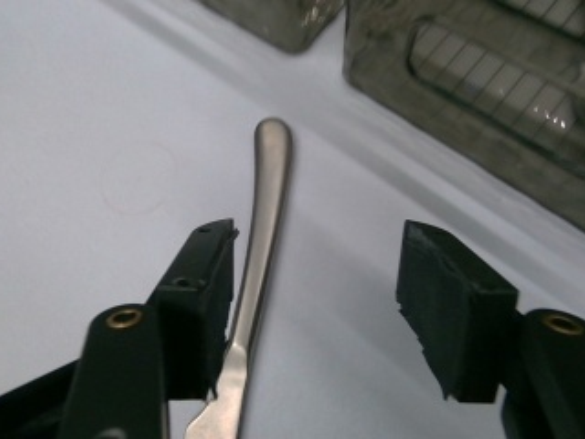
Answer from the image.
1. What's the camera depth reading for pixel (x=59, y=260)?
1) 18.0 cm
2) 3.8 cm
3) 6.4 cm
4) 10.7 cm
1
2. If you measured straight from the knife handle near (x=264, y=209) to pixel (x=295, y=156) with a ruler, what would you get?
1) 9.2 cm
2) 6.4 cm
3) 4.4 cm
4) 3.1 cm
4
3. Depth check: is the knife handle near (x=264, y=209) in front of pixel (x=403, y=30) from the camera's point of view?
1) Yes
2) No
2
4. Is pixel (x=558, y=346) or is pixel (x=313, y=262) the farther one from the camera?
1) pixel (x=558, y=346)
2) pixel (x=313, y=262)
2
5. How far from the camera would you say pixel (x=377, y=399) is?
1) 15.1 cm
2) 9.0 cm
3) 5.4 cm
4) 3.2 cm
1
